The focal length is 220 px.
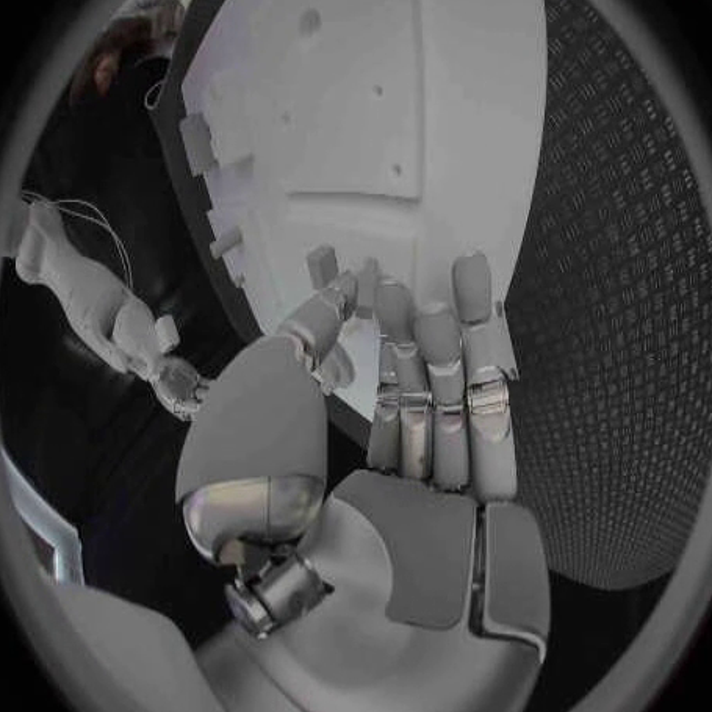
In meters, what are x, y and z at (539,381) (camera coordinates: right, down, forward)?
(0.112, 0.013, 0.099)

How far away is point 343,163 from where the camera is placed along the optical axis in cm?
9.6

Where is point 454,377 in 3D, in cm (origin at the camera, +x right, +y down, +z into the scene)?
(3.9, 0.7, 7.8)

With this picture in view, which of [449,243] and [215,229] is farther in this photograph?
[215,229]

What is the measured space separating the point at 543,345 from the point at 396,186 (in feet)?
0.342

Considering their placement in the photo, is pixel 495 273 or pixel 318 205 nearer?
pixel 495 273

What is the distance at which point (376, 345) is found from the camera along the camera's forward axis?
18.1 cm

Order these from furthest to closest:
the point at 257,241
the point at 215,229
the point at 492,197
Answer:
the point at 215,229 > the point at 257,241 > the point at 492,197

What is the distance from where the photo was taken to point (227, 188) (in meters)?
0.198

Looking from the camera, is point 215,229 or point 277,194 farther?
point 215,229

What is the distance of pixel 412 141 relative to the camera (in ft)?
0.232

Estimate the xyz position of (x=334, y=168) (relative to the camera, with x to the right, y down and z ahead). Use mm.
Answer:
(-13, -86, 101)

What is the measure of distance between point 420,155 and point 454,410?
9.3 cm

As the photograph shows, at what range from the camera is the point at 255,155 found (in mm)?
139

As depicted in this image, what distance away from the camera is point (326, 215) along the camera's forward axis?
0.445 ft

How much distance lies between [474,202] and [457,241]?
19 mm

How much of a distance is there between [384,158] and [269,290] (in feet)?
0.678

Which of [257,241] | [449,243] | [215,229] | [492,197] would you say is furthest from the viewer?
[215,229]

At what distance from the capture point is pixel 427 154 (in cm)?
7.6

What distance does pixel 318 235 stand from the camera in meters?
0.139

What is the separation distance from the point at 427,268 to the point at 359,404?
0.191 meters

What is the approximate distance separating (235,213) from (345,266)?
0.159 metres

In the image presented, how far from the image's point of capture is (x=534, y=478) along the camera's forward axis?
0.452 ft
